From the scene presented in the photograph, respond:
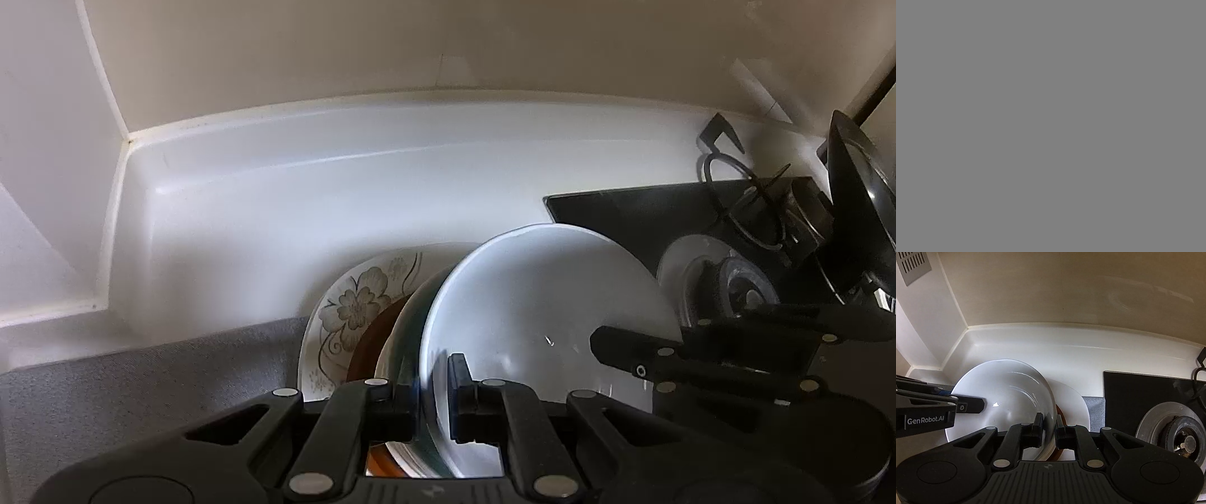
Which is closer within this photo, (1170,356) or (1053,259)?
(1053,259)

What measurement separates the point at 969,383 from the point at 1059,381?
18.8 cm

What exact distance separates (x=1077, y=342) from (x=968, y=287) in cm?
29.3

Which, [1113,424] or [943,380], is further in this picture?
[943,380]

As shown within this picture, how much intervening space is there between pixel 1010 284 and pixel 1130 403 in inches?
13.06

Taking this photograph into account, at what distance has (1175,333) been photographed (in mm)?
283

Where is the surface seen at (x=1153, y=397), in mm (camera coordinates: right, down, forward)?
(196, 36, 258)

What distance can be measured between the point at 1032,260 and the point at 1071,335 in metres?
0.18

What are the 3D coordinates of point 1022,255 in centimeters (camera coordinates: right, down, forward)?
(-5.5, -23.5, 23.5)

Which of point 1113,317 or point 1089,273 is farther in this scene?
point 1113,317

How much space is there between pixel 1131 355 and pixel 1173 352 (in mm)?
119

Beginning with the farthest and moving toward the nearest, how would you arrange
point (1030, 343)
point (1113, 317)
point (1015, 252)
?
1. point (1030, 343)
2. point (1113, 317)
3. point (1015, 252)

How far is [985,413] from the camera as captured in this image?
0.518 ft

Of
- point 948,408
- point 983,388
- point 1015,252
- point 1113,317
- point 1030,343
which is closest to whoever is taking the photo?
point 948,408

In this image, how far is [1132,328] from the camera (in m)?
0.31

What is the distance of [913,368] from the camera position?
0.953 ft

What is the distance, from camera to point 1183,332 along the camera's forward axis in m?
0.27

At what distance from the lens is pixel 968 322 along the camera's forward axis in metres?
0.38

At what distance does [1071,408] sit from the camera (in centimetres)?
24.3

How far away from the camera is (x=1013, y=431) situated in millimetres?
83

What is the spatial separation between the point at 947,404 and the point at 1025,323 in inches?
11.17

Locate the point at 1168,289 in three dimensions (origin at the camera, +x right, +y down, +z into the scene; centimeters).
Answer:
(23.8, -17.9, 21.7)

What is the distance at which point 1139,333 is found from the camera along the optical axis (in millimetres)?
309
